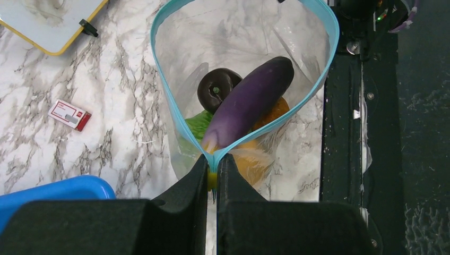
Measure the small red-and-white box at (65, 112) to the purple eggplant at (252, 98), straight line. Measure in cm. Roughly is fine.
around 38 cm

